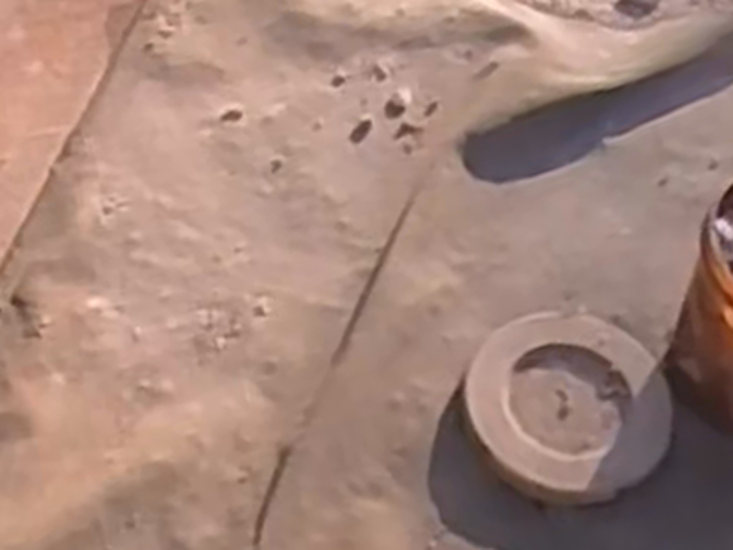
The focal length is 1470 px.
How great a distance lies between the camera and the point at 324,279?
95.9 cm

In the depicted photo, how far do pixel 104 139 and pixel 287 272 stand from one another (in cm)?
17.0

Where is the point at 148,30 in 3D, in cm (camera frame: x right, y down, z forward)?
(-16.2, -18.2, 108.2)

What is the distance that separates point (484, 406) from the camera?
89.2 cm

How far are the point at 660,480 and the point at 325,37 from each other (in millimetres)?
415

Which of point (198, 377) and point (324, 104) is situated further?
point (324, 104)

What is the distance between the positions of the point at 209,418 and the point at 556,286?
0.801ft

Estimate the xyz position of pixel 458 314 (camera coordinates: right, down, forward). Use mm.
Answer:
(59, 25, 945)

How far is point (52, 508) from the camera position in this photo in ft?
2.751

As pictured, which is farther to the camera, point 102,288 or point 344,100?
point 344,100

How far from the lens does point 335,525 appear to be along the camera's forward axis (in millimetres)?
851

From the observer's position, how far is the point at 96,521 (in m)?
0.834

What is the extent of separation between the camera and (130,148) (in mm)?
1013

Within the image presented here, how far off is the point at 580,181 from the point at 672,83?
115mm

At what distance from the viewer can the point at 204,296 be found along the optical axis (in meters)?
0.946

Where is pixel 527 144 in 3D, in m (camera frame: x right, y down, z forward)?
(0.111, -0.090, 1.023)

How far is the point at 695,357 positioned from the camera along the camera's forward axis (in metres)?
0.885

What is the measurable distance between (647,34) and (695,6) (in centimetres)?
5.8

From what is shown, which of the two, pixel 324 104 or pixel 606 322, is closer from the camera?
pixel 606 322

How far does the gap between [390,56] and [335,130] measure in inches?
3.25

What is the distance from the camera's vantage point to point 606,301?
96.5 centimetres
